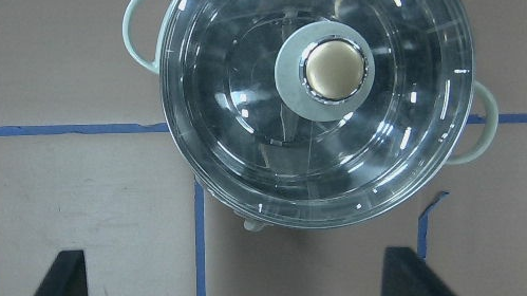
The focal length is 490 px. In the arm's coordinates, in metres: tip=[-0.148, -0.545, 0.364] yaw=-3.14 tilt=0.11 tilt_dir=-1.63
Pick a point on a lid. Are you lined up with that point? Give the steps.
Lid: pixel (317, 48)
Spot straight below the gripper: (216, 163)
Error right in the picture: about 0.063 m
Error up in the picture: about 0.083 m
Picture right, in the arm's axes = (cos(yaw), sin(yaw)) = (cos(-3.14), sin(-3.14)) = (-1.000, -0.002)
Picture up, in the arm's axes = (-sin(yaw), cos(yaw)) = (0.002, -1.000)
Move = error right * picture right + error up * picture up = 0.063 * (-1.000, -0.002) + 0.083 * (0.002, -1.000) = (-0.063, -0.083) m
Target = tip + move = (-0.148, -0.545) + (-0.063, -0.083) = (-0.211, -0.628) m
Length of the move = sqrt((-0.063)^2 + (-0.083)^2) = 0.104 m
Lined up (within 0.02 m)? 0.104 >= 0.02, so no
